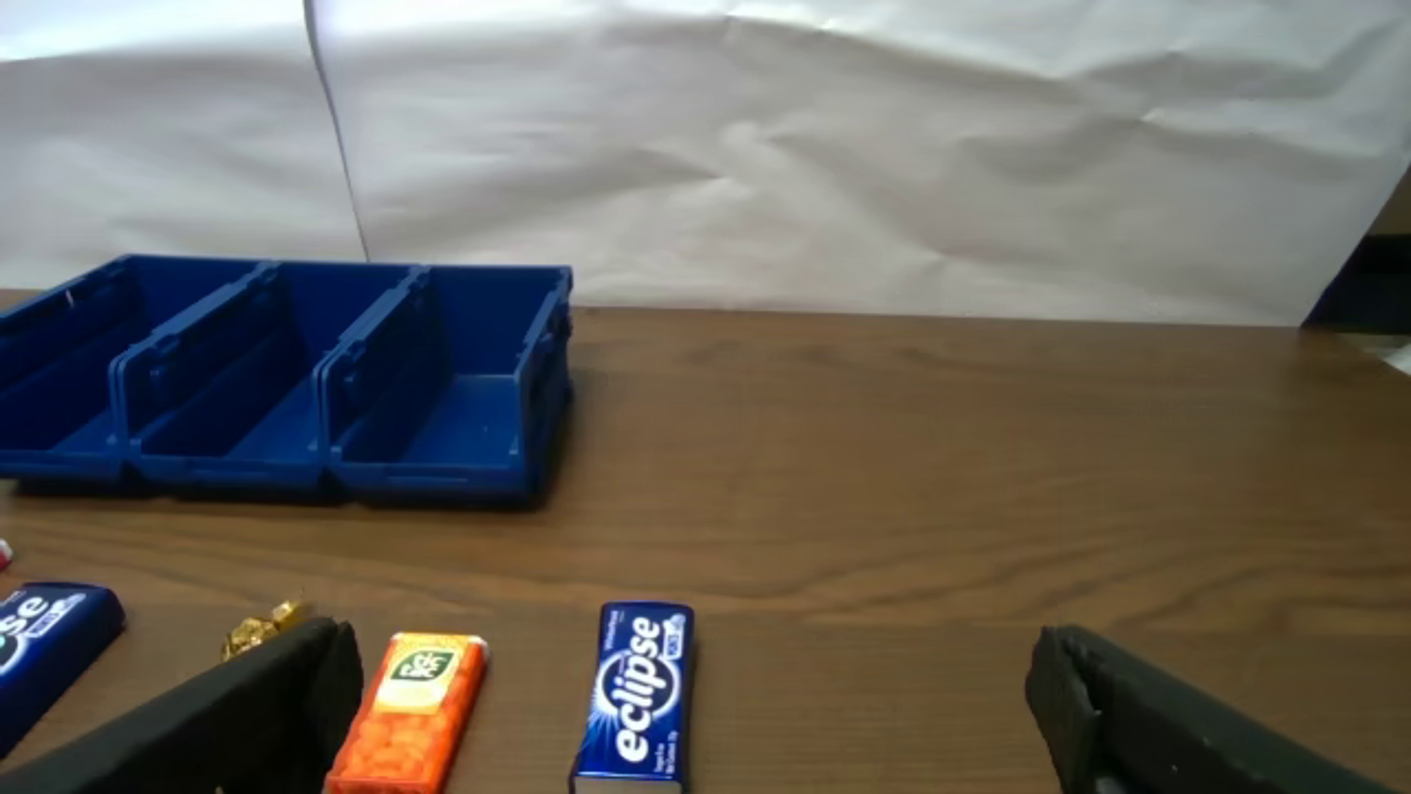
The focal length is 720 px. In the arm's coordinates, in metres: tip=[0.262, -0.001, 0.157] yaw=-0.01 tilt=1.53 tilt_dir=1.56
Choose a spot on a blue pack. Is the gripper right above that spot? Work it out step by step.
Blue pack: at (640, 709)
Spot straight below the gripper: below the image
Offset right in the image: about -0.020 m
Offset up in the image: about 0.090 m
Image right, in the arm's axes = (cos(yaw), sin(yaw)) = (cos(-0.01), sin(-0.01)) = (1.000, -0.010)
Image up, in the arm's axes = (-sin(yaw), cos(yaw)) = (0.010, 1.000)
Move = offset right * image right + offset up * image up = -0.020 * (1.000, -0.010) + 0.090 * (0.010, 1.000) = (-0.019, 0.090) m
Target = tip + move = (0.262, -0.001) + (-0.019, 0.090) = (0.243, 0.089) m
Length of the move = sqrt((-0.019)^2 + 0.090^2) = 0.092 m
Lined up (within 0.02 m)? 0.092 >= 0.02, so no
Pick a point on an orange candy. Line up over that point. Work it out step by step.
Orange candy: at (408, 724)
Spot straight below the gripper: below the image
Offset right in the image: about -0.102 m
Offset up in the image: about 0.087 m
Image right, in the arm's axes = (cos(yaw), sin(yaw)) = (cos(-0.01), sin(-0.01)) = (1.000, -0.010)
Image up, in the arm's axes = (-sin(yaw), cos(yaw)) = (0.010, 1.000)
Move = offset right * image right + offset up * image up = -0.102 * (1.000, -0.010) + 0.087 * (0.010, 1.000) = (-0.101, 0.088) m
Target = tip + move = (0.262, -0.001) + (-0.101, 0.088) = (0.161, 0.087) m
Length of the move = sqrt((-0.101)^2 + 0.088^2) = 0.134 m
Lined up to begin with (within 0.02 m)? 0.134 >= 0.02, so no
